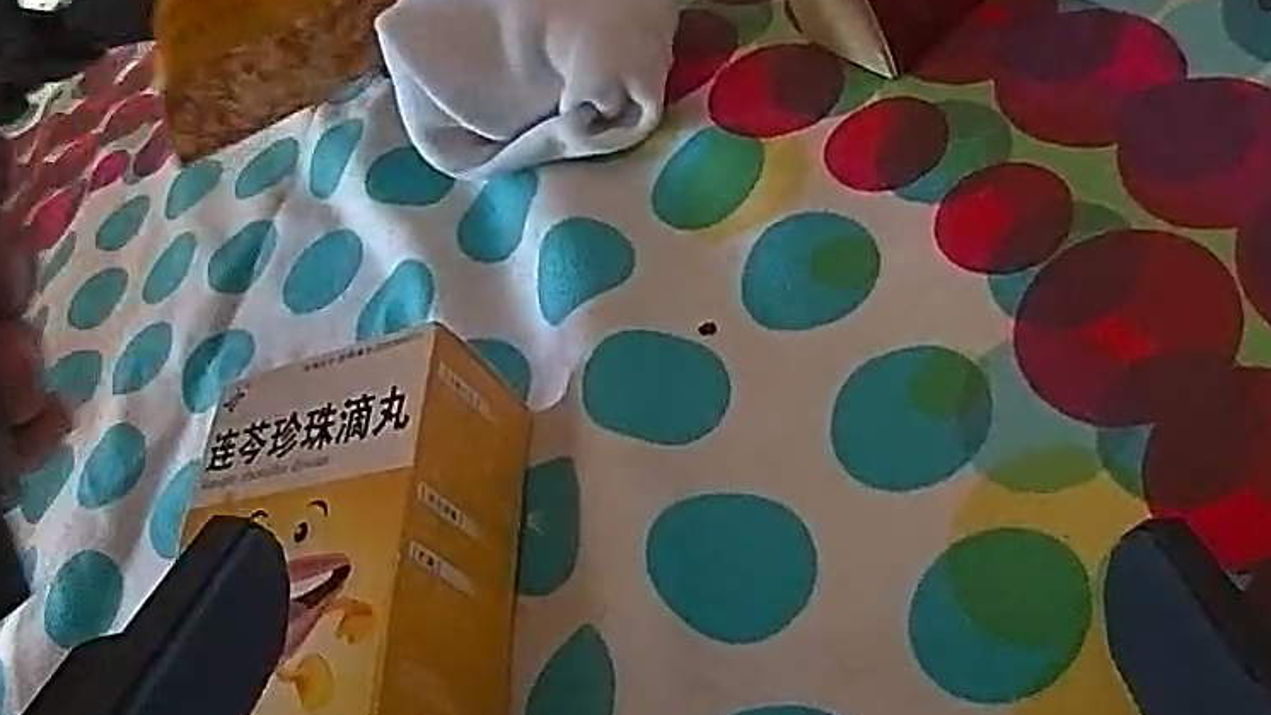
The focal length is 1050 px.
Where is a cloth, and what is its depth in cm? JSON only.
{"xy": [524, 50], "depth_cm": 20.0}
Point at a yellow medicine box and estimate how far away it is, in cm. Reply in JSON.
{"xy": [381, 458], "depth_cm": 14.7}
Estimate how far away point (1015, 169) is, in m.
0.172
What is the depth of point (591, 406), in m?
0.175
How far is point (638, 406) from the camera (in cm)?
17.1
